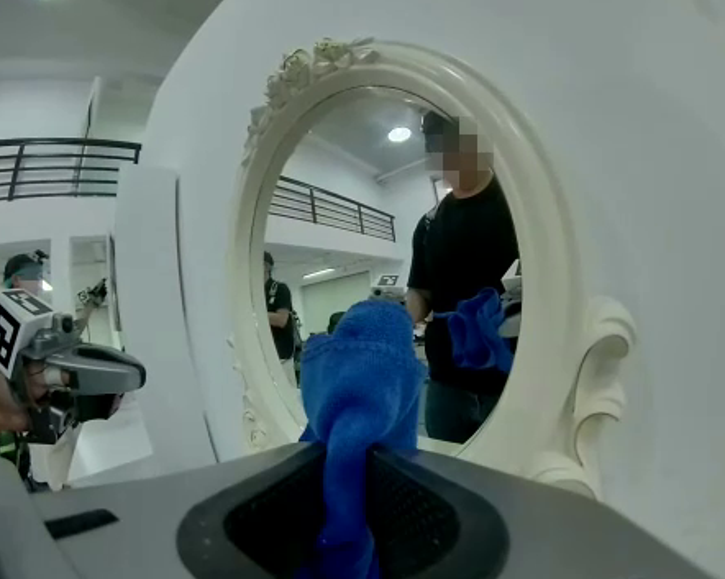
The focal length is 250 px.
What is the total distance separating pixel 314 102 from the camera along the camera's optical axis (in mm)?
343

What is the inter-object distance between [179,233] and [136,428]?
0.994 metres

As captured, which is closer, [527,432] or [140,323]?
[527,432]

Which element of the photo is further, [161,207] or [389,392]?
[161,207]

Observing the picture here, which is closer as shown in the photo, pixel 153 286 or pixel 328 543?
pixel 328 543

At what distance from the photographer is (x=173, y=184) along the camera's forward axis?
2.961ft

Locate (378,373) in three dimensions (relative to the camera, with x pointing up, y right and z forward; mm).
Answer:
(-35, 7, 100)

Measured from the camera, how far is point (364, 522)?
8.1 centimetres

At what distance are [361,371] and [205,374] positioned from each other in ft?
3.114

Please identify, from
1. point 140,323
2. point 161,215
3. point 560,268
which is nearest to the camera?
point 560,268

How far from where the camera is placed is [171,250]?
0.868 m

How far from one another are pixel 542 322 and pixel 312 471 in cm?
20.0

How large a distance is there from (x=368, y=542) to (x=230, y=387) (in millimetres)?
712

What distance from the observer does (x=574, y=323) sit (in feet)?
0.506

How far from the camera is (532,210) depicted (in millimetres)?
178

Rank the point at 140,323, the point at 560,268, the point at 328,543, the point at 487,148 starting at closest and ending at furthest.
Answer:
the point at 328,543 → the point at 560,268 → the point at 487,148 → the point at 140,323

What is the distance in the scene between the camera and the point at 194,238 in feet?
2.527

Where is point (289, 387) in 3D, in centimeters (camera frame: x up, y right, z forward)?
(-19.7, -14.7, 46.0)

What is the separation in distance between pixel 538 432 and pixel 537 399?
0.030 meters

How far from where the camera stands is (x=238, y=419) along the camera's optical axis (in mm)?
629

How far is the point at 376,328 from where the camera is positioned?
11.0cm

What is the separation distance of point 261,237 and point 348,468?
0.482 m

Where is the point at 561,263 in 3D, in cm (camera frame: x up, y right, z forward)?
(2.4, 14.9, 16.2)
